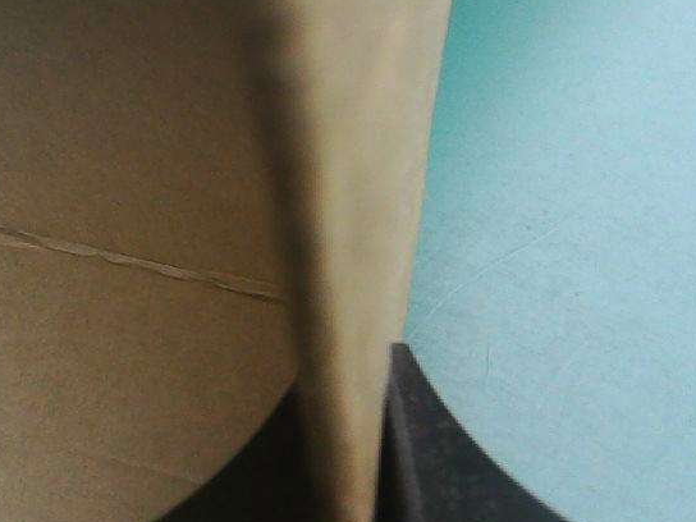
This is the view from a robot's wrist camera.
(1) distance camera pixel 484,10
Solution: about 11.3 inches
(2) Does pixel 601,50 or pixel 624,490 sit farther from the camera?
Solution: pixel 601,50
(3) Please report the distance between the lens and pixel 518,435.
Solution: about 8.8 inches
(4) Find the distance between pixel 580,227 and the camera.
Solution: about 9.9 inches
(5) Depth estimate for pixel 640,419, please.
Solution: about 8.9 inches
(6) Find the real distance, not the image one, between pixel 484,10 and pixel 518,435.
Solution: about 7.4 inches
